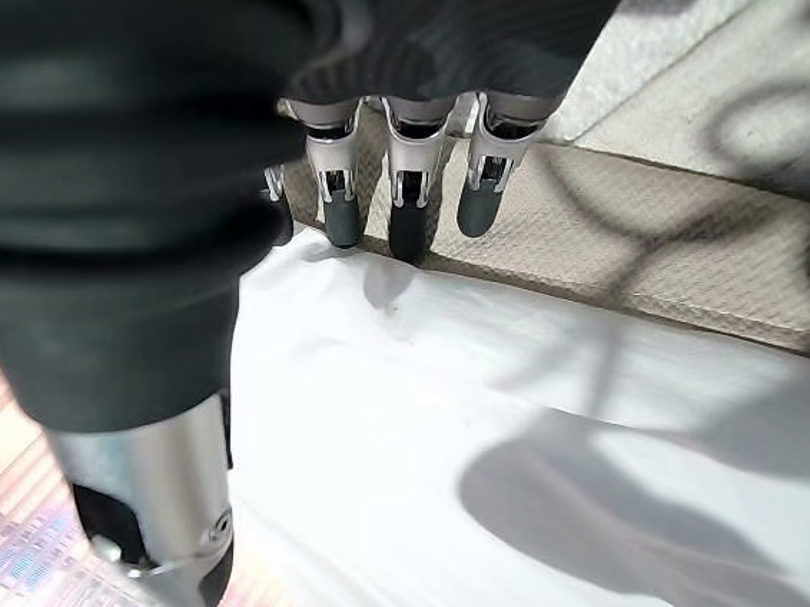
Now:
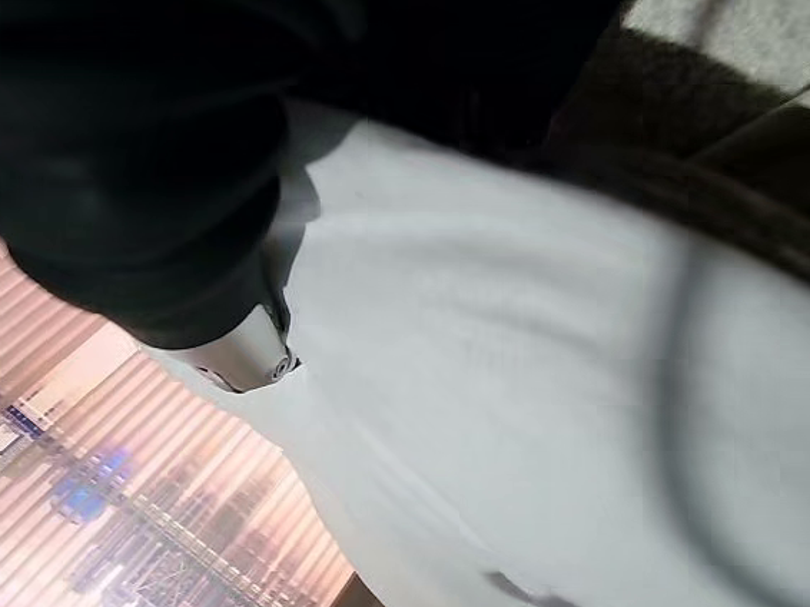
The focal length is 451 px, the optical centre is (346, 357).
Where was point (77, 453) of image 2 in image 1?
[17, 517]
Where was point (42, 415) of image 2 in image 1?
out of view
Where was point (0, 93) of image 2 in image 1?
on the gripper
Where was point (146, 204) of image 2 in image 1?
on the gripper
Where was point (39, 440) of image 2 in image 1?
out of view
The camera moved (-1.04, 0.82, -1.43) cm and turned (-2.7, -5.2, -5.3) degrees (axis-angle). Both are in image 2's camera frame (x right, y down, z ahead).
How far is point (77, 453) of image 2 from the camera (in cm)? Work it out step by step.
Same point in image 1: (17, 517)
Lens distortion: small
Corrected for the turn = (17, 517) rotated by (2.7, 5.2, 5.3) degrees = (69, 458)
Disparity in x = 69 − 77 = -8 px, too small to triangulate
Depth by eye ≈ 99.8 cm
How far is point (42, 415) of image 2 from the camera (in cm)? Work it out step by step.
Same point in image 1: out of view, so can't triangulate
Depth by eye ≈ 100.4 cm
